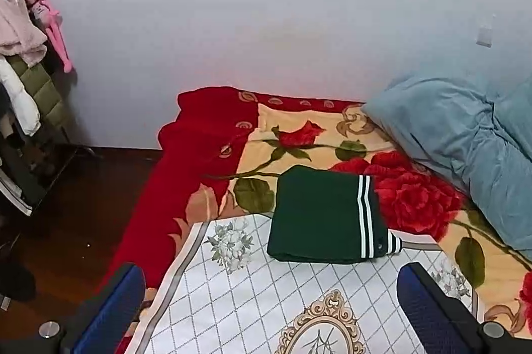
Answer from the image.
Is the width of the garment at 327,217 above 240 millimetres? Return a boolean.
True
